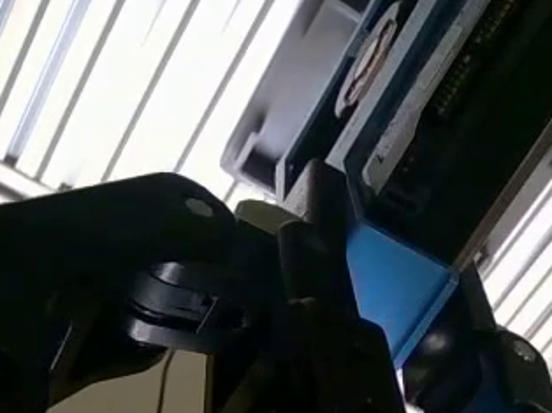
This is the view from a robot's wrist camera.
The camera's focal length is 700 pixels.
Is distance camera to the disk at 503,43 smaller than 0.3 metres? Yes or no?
yes

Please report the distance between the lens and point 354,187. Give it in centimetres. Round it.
14

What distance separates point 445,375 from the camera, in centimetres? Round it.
12

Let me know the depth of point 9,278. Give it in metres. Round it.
0.08

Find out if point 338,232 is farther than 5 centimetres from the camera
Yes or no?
yes

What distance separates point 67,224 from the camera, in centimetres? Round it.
10

